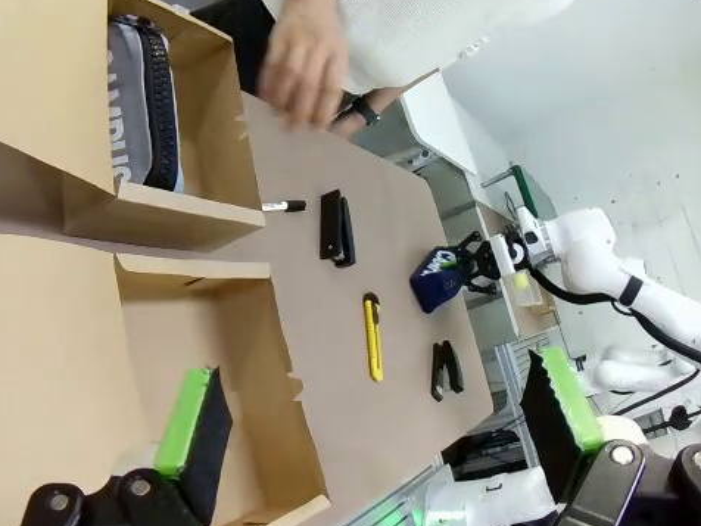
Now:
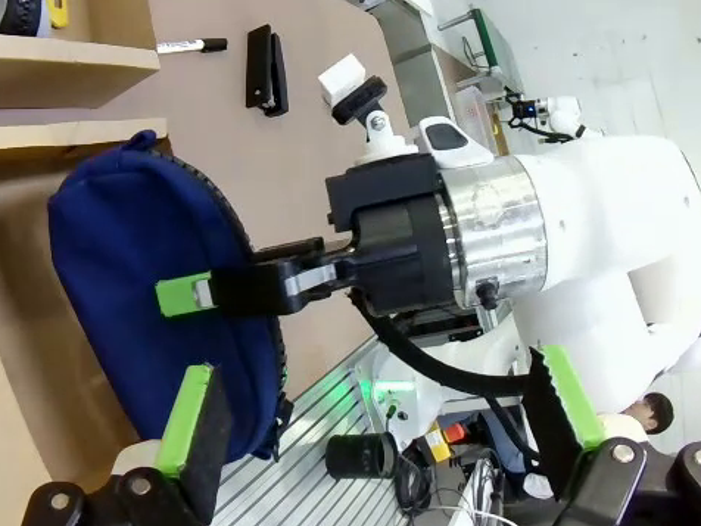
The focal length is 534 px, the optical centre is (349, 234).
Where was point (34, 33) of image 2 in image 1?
[172, 188]
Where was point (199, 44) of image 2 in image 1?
[284, 205]
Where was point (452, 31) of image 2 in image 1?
[495, 187]
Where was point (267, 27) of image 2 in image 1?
[337, 191]
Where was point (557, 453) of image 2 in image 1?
on the gripper
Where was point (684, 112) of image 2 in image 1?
out of view
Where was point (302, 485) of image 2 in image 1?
out of view
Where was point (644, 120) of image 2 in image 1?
[682, 258]
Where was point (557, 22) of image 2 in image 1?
[594, 171]
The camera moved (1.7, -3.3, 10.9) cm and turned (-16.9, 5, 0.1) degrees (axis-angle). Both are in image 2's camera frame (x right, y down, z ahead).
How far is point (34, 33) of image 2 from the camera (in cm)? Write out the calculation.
In image 1: (172, 188)
Lens distortion: too large to triangulate
Estimated depth ≈ 29.3 cm
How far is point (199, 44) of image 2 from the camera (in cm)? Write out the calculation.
In image 1: (284, 205)
Lens distortion: too large to triangulate
Estimated depth ≈ 57.2 cm
